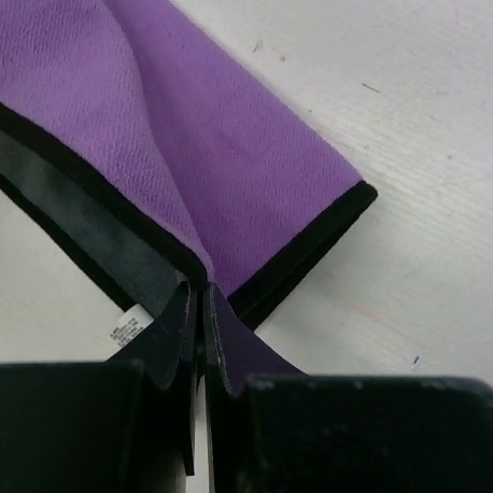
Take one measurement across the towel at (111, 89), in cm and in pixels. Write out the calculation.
Real size ≈ 15.1 cm
Edge pixels: (12, 198), (181, 13)
Apparent size = √((181 − 12)² + (198 − 13)²) = 251 px
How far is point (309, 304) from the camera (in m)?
0.228
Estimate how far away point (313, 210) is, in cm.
20.0
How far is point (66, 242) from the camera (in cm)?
26.1
